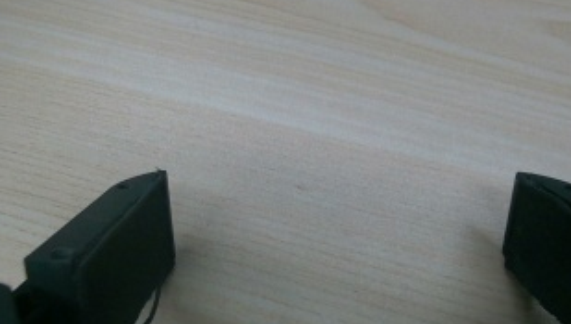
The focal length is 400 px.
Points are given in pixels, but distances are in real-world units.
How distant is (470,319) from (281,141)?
0.069m

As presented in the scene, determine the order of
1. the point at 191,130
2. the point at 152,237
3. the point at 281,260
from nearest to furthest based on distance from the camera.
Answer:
the point at 152,237 → the point at 281,260 → the point at 191,130

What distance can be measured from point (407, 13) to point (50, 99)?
0.412 feet

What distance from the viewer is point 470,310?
0.096 metres

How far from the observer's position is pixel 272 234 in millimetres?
107

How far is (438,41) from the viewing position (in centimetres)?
13.8

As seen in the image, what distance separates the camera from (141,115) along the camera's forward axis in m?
0.128

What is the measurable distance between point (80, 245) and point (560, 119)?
0.134m

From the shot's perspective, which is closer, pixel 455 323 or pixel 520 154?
pixel 455 323

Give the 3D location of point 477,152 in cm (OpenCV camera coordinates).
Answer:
(5.7, -0.3, 11.6)

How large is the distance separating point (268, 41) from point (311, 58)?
0.055ft

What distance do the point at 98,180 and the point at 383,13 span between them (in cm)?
11.1

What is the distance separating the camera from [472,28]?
14.0 cm

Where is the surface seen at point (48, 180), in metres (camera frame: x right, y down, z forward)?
(-0.068, 0.005, 0.118)

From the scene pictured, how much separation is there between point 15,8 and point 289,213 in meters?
0.131

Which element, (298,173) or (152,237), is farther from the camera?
(298,173)

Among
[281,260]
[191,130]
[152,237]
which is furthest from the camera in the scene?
[191,130]

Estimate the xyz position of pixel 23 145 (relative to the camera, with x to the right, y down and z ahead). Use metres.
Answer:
(-0.079, -0.005, 0.124)

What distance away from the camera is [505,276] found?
0.325 feet

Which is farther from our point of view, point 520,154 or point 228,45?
point 228,45

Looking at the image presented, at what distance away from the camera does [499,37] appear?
13.8 centimetres

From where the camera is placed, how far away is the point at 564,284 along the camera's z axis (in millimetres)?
70

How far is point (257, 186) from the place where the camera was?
0.114 m
